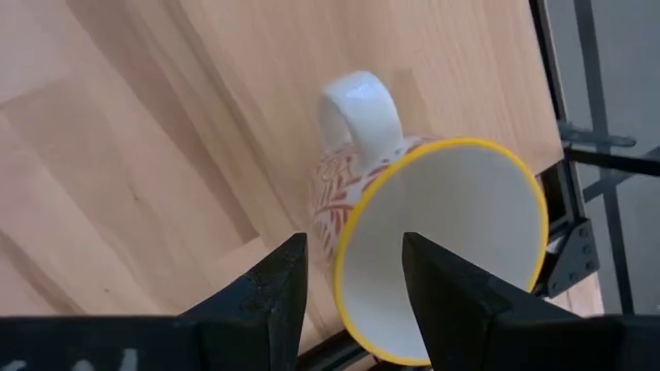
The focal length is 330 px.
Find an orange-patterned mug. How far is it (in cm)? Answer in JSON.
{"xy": [450, 190], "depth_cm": 12.7}
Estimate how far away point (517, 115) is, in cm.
25.0
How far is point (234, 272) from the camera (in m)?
0.263
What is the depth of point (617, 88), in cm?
119.5
